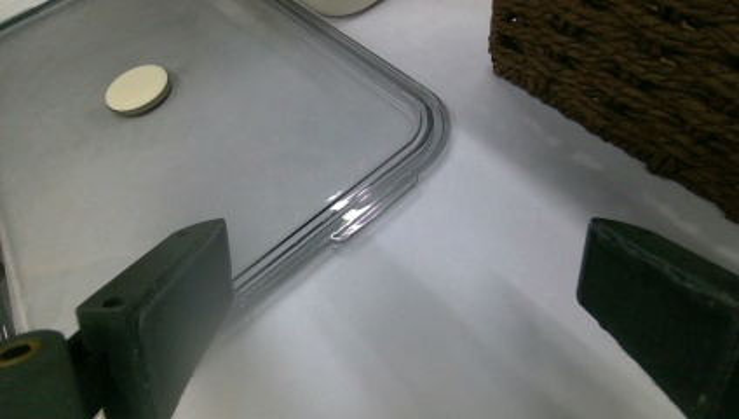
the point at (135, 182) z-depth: 175 millimeters
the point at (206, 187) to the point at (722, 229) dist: 194 millimeters
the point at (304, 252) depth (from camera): 143 millimeters
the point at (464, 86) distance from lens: 176 millimeters
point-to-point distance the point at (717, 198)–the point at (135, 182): 229 millimeters
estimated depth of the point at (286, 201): 156 millimeters
